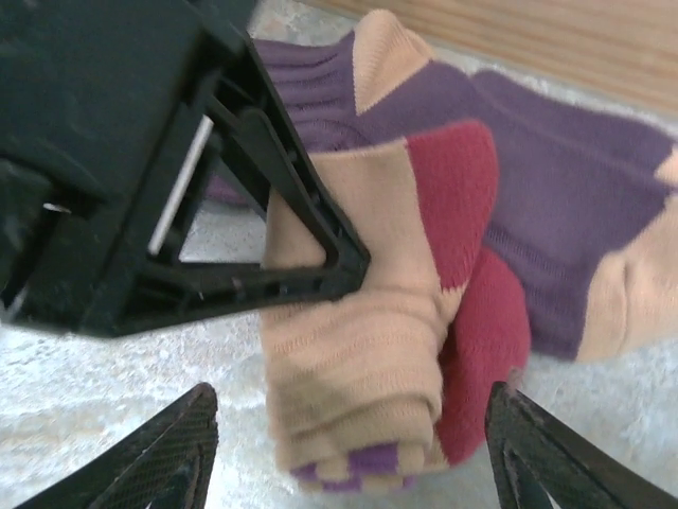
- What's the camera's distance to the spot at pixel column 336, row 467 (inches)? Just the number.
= 4.5
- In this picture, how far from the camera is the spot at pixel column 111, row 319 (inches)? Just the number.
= 2.7
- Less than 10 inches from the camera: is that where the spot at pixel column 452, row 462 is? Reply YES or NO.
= YES
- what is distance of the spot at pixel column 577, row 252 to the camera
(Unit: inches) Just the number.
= 5.7
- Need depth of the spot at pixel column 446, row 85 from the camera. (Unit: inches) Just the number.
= 6.9
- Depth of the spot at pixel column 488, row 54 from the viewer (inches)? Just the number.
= 7.9
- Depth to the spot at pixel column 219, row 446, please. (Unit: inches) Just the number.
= 6.0
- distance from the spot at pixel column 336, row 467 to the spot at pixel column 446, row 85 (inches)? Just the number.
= 5.9
